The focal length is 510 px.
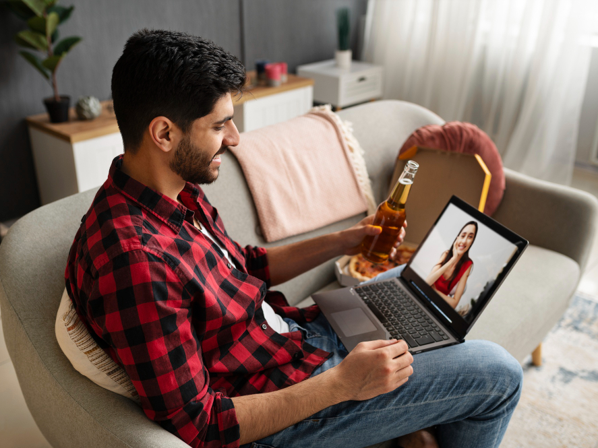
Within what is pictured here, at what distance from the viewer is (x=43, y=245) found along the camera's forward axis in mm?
1103

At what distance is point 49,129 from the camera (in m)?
2.38

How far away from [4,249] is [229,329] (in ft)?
1.70

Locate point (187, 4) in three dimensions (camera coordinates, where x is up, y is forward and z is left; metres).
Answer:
(1.28, 2.97, 0.65)

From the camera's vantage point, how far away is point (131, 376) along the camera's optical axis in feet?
2.65

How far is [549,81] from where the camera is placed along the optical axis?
3.14 meters

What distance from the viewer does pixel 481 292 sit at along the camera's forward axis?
1.13 metres

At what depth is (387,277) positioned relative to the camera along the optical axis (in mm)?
1469

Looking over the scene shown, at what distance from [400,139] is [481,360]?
1.09m

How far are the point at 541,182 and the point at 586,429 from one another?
82 cm

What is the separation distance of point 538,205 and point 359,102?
7.19ft

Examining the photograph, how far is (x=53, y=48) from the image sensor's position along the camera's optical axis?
2.46m

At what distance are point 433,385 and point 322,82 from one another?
9.27ft

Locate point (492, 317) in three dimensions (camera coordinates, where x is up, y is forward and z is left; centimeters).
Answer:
(-27, 147, -55)

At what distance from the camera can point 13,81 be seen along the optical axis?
2.45m

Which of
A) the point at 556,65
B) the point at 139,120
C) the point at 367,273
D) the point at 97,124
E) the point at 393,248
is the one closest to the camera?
the point at 139,120

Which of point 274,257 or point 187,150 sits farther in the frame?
point 274,257

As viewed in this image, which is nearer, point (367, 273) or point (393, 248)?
point (393, 248)

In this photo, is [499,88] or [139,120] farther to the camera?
[499,88]

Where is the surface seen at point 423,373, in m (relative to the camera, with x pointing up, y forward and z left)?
(-0.30, 1.03, -0.25)

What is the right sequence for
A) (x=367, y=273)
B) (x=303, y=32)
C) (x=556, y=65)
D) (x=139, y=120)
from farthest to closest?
(x=303, y=32) > (x=556, y=65) > (x=367, y=273) > (x=139, y=120)

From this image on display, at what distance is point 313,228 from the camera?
65.0 inches

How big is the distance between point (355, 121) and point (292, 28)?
200 cm
